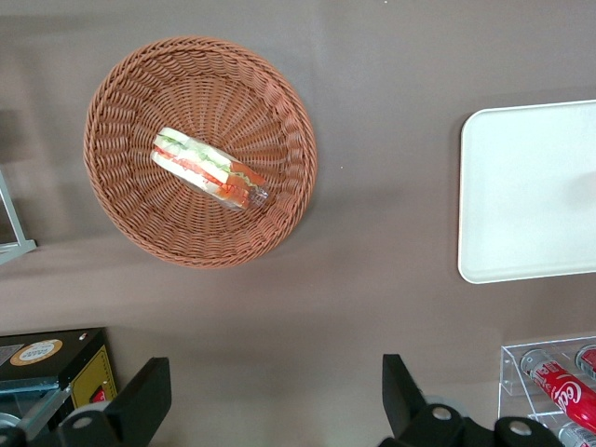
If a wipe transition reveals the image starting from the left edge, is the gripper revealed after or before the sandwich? after
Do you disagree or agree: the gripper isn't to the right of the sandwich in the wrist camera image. disagree
